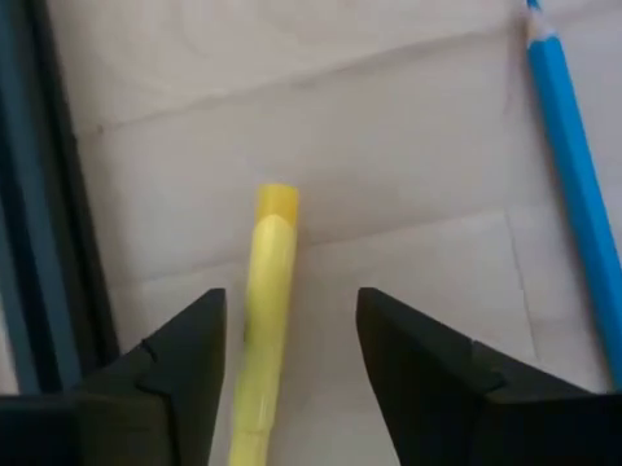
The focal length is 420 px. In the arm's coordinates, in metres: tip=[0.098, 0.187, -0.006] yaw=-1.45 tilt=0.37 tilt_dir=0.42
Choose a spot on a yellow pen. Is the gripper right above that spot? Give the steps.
Yellow pen: at (266, 311)
Going straight down, the gripper lands at: (296, 309)
Gap right in the image ~ -0.007 m
Gap up in the image ~ 0.001 m
Image right, in the arm's axes = (cos(yaw), sin(yaw)) = (cos(-1.45), sin(-1.45)) = (0.121, -0.993)
Image up, in the arm's axes = (-sin(yaw), cos(yaw)) = (0.993, 0.121)
Move = gap right * image right + gap up * image up = -0.007 * (0.121, -0.993) + 0.001 * (0.993, 0.121) = (0.000, 0.007) m
Target = tip + move = (0.098, 0.187) + (0.000, 0.007) = (0.098, 0.194) m
Distance to move = sqrt(0.000**2 + 0.007**2) = 0.007 m
Lined up (within 0.02 m)? 0.007 < 0.02, so yes
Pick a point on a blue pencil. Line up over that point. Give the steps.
Blue pencil: at (578, 194)
Going straight down, the gripper lands at: (296, 309)
Gap right in the image ~ 0.068 m
Gap up in the image ~ 0.029 m
Image right, in the arm's axes = (cos(yaw), sin(yaw)) = (cos(-1.45), sin(-1.45)) = (0.121, -0.993)
Image up, in the arm's axes = (-sin(yaw), cos(yaw)) = (0.993, 0.121)
Move = gap right * image right + gap up * image up = 0.068 * (0.121, -0.993) + 0.029 * (0.993, 0.121) = (0.037, -0.064) m
Target = tip + move = (0.098, 0.187) + (0.037, -0.064) = (0.135, 0.123) m
Distance to move = sqrt(0.037**2 + (-0.064)**2) = 0.074 m
Lined up to begin with (within 0.02 m)? 0.074 >= 0.02, so no
